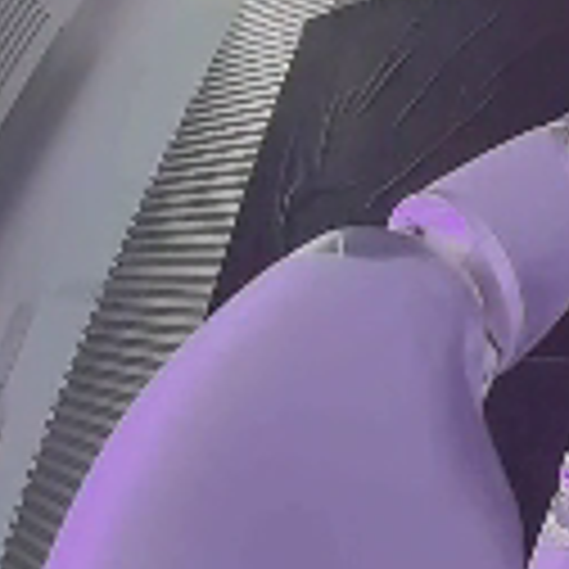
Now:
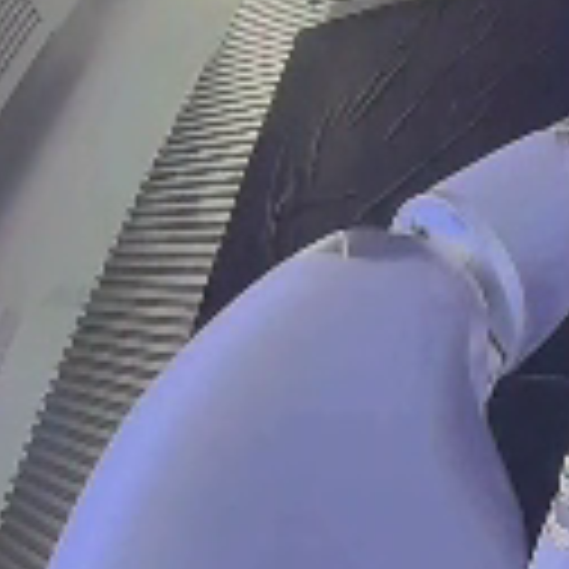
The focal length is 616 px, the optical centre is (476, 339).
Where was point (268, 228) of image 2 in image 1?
[277, 219]
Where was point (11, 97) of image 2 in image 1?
[20, 94]
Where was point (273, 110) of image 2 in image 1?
[281, 100]
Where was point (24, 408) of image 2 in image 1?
[39, 403]
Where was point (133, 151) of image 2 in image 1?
[143, 144]
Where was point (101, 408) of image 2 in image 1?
[111, 399]
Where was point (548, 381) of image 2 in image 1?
[554, 363]
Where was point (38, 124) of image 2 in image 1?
[48, 120]
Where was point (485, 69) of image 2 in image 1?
[494, 53]
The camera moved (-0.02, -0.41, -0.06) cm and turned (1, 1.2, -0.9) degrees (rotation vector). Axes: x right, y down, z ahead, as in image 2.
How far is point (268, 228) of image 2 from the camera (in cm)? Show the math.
Match in image 1: (277, 219)
Lens distortion: too large to triangulate
Depth ~ 114.5 cm
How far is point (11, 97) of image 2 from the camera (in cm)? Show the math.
Match in image 1: (20, 94)
Lens distortion: too large to triangulate
Depth ~ 149.3 cm
